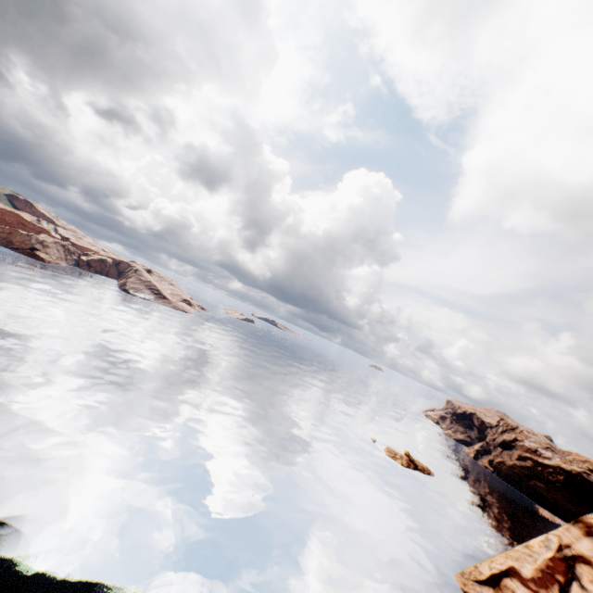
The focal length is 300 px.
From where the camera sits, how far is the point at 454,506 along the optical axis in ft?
165

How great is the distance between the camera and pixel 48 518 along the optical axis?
65.4ft

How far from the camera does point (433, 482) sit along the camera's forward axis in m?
57.3

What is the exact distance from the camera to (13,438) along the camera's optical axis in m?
25.1

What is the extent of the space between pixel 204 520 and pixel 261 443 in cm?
1819

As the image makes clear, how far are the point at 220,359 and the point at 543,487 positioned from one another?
279 ft

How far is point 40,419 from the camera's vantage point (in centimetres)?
2867

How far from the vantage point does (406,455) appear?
61469 mm

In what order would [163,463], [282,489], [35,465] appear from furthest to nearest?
[282,489], [163,463], [35,465]

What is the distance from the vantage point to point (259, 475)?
35.0 meters

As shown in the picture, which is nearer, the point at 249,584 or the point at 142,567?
the point at 142,567

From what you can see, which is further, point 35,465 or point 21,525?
point 35,465

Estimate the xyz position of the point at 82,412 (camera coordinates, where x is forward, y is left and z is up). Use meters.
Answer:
(32.38, 23.32, -12.70)

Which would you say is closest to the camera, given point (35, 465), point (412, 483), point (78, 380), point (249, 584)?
point (249, 584)

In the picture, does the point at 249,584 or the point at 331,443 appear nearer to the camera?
the point at 249,584

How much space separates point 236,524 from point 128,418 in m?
18.0

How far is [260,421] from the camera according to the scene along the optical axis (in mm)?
50719

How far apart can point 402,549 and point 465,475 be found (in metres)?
49.7

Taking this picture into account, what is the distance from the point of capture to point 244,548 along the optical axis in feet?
79.2

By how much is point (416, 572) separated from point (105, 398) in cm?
3979

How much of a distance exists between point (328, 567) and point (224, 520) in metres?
9.99

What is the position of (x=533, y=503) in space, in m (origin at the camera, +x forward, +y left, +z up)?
(72.12, -57.59, -50.37)

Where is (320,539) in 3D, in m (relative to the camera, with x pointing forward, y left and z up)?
(28.92, -2.30, -23.72)
